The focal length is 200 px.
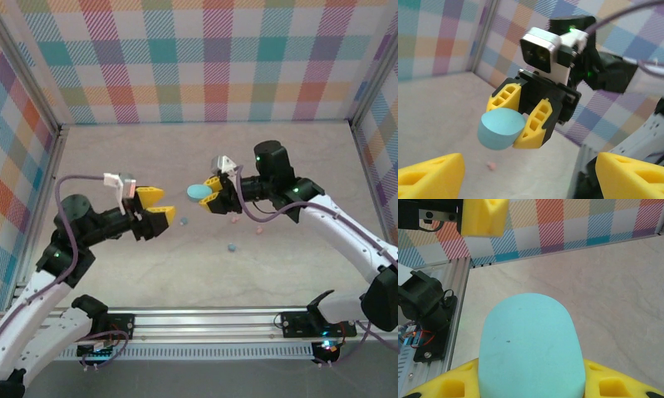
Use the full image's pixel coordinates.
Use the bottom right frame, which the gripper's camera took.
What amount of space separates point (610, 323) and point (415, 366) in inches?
17.34

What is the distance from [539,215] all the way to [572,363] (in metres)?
0.65

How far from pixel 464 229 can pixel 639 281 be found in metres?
0.49

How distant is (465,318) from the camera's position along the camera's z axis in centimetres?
50.6

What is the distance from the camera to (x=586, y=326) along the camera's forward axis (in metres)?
0.44

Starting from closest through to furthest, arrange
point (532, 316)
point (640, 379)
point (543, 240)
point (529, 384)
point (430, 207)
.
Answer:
point (529, 384) → point (532, 316) → point (430, 207) → point (640, 379) → point (543, 240)

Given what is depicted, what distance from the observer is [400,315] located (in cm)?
55.5

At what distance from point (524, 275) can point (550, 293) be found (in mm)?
114

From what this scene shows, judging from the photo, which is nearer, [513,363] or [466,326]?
[513,363]

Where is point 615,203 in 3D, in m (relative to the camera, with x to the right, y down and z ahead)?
(0.280, -0.318, 0.646)

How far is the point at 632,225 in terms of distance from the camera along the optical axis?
0.71 metres

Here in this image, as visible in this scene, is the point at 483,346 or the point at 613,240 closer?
the point at 483,346

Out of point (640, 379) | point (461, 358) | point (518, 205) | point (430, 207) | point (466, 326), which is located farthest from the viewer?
point (518, 205)

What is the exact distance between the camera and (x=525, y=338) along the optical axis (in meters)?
0.07

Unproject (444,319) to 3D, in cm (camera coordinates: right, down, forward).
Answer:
(-21.0, 5.2, 47.2)

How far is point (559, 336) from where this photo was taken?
7.7 centimetres

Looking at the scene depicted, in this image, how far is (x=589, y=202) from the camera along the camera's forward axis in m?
0.63

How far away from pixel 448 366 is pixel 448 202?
354 millimetres

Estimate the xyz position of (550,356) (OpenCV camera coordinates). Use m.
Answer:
(0.007, 0.021, 0.070)

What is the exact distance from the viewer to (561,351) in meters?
0.07

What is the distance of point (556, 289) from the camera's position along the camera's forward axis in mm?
536

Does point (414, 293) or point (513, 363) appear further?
point (414, 293)

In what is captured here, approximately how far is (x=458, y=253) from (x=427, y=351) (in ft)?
1.31
